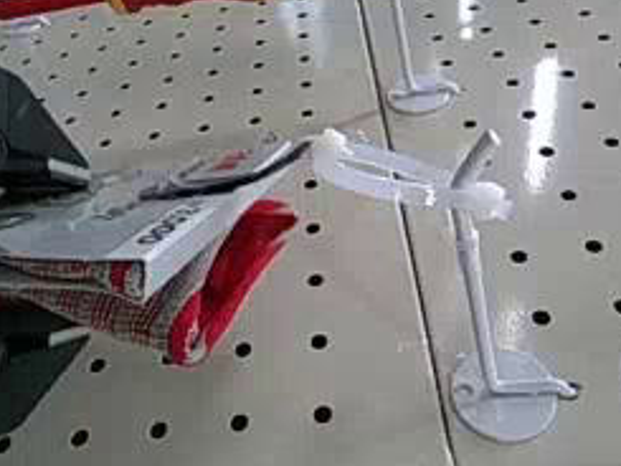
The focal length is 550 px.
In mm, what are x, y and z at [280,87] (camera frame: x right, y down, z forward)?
(-18, -85, 324)

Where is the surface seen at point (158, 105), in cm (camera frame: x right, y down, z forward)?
(-9.1, -7.6, 33.1)

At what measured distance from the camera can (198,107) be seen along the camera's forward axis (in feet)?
1.06

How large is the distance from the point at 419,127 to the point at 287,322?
0.417 ft

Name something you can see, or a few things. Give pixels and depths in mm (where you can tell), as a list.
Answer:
- white plastic tie [389,176]
- white hook [475,289]: 138 mm

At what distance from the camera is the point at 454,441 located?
0.17m

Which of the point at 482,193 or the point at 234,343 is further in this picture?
the point at 234,343

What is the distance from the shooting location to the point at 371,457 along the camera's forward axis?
167 mm

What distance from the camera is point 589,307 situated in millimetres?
191

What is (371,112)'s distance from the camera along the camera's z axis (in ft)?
0.96

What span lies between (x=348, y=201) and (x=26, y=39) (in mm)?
321

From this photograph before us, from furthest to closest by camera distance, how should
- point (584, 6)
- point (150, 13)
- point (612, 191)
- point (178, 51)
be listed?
point (150, 13) > point (178, 51) > point (584, 6) > point (612, 191)

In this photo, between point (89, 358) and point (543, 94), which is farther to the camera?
point (543, 94)

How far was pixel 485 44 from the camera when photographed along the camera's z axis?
1.040 ft

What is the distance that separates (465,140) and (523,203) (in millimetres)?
49

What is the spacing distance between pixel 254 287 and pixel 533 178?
0.13 metres

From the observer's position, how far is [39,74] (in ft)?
1.25

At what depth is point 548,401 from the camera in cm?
16.8
